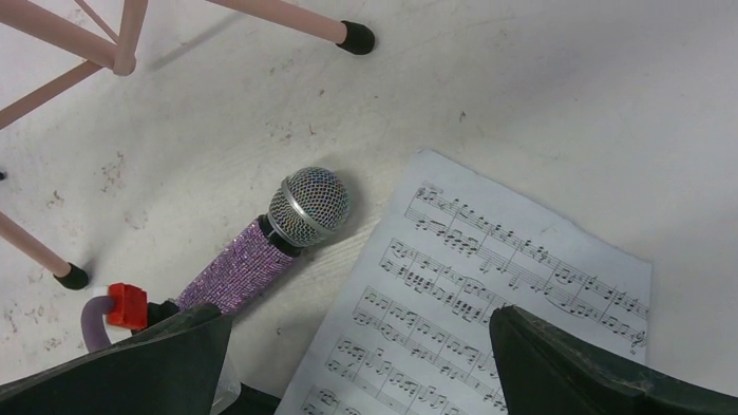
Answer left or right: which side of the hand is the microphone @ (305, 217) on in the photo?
left
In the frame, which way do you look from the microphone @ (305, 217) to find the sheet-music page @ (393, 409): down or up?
down
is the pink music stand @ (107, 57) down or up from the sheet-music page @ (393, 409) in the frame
up
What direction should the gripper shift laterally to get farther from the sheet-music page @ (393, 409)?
left
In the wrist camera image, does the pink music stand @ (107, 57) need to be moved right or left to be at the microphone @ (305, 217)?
right
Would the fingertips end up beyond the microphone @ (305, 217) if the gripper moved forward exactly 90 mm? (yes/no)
no
